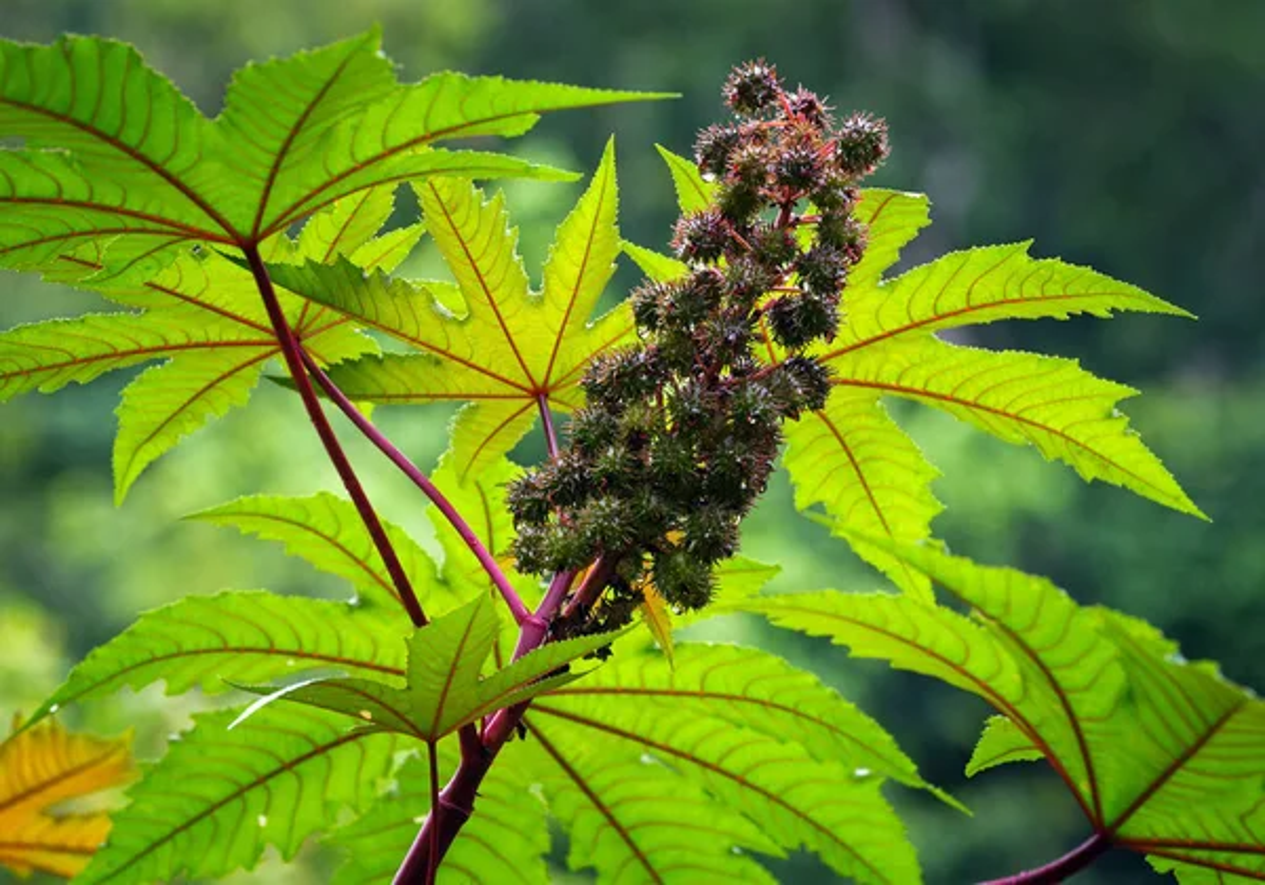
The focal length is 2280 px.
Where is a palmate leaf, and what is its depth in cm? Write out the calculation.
Pixel: (945, 376)
Opposite edges: (633, 258), (1198, 510)
Span in pixels = sqrt((1198 - 633)^2 + (510 - 258)^2) = 619 px
Physical span ≈ 24.9 cm
Distance = focal length * physical span / span in pixels = 2280 * 24.9 / 619 = 91.7 cm
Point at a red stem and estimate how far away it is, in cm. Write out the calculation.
Pixel: (332, 437)
Opposite edges: (243, 247), (420, 626)
Span in pixels = sqrt((420 - 243)^2 + (626 - 247)^2) = 418 px
Physical span ≈ 15.2 cm
Distance = focal length * physical span / span in pixels = 2280 * 15.2 / 418 = 82.9 cm
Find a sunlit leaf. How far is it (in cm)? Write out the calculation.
Pixel: (445, 677)
Opposite edges: (251, 690), (610, 639)
Span in pixels = sqrt((610 - 251)^2 + (690 - 639)^2) = 363 px
Physical span ≈ 11.8 cm
Distance = focal length * physical span / span in pixels = 2280 * 11.8 / 363 = 74.1 cm
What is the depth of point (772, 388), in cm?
81.5
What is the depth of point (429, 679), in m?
0.749
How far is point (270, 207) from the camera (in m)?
0.816
